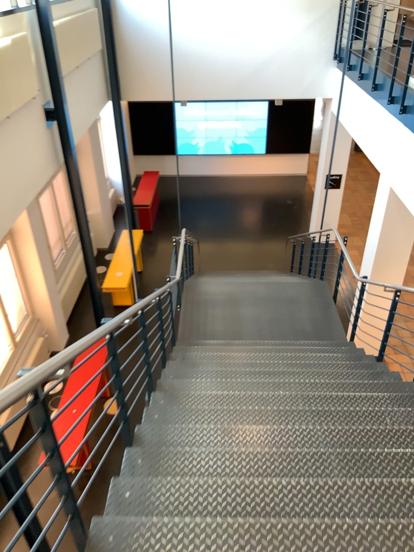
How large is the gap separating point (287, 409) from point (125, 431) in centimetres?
117

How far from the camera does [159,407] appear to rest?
3.33 meters

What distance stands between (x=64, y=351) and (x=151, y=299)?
265 centimetres

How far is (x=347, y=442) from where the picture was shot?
2.74 meters

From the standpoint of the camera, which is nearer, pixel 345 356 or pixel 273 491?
pixel 273 491

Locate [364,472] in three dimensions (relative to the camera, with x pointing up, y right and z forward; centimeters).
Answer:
(-104, 82, 239)

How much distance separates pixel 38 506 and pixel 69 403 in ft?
1.31

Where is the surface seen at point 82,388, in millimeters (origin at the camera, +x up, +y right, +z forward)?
(-502, -528, 1968)

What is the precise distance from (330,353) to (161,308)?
182 centimetres

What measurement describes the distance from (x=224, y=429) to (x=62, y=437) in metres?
1.38

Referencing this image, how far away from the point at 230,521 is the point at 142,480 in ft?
1.87

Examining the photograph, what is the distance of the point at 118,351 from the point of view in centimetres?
281

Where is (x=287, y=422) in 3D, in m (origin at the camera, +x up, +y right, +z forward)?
(-0.99, 0.52, 3.01)

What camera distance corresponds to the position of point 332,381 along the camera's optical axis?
3912mm

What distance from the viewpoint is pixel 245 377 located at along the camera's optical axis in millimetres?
4066

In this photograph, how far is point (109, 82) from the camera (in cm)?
277

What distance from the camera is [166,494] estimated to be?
7.17ft

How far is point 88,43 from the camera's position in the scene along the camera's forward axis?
8.30ft

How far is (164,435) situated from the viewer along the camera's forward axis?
9.24ft
